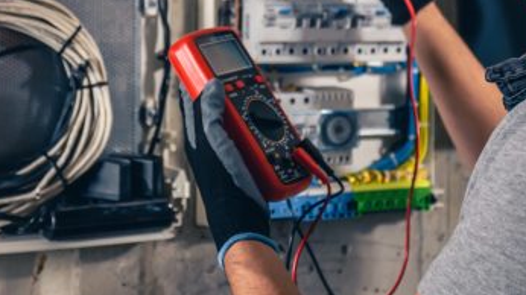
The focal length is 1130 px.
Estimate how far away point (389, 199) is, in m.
2.922
